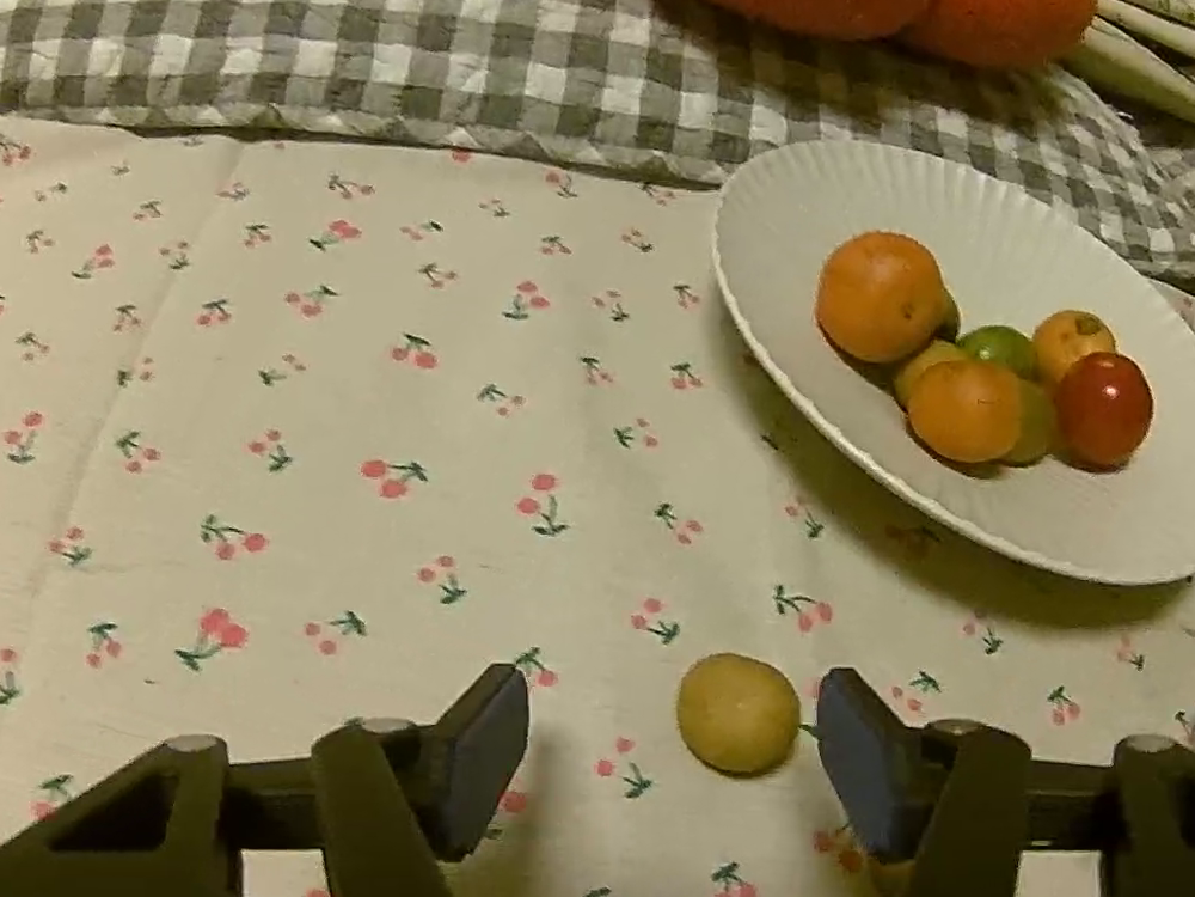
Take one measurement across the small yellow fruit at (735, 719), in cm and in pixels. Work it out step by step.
Actual size ≈ 2.7 cm
Opposite edges: (722, 774), (751, 658)
Size in pixels = sqrt((751 - 722)^2 + (774 - 658)^2) = 120 px
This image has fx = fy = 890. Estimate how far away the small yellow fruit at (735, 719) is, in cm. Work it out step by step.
Distance = focal length * actual size / size in pixels = 890 * 2.7 / 120 = 20.0 cm
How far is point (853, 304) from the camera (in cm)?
26.9
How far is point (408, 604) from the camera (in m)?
0.208
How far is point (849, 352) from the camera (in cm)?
27.9
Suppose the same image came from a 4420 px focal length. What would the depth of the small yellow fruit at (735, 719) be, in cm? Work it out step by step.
Distance = focal length * actual size / size in pixels = 4420 * 2.7 / 120 = 99.5 cm
